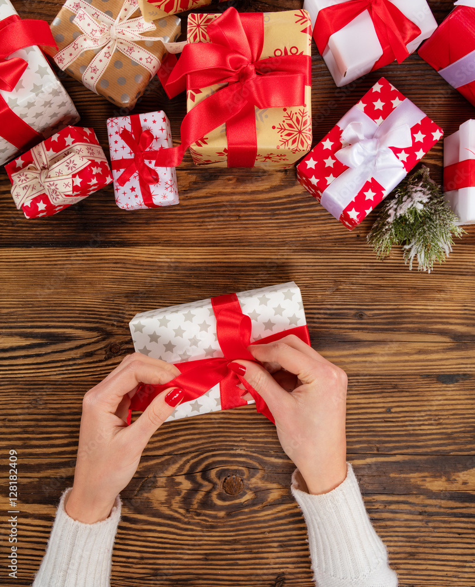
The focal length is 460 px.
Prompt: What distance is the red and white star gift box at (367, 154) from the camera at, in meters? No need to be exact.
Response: 0.44 m

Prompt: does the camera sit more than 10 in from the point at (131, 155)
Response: yes

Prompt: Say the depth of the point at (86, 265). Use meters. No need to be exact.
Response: 0.49 m

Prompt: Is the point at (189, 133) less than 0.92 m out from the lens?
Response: yes

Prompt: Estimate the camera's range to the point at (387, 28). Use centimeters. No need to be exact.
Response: 43 cm

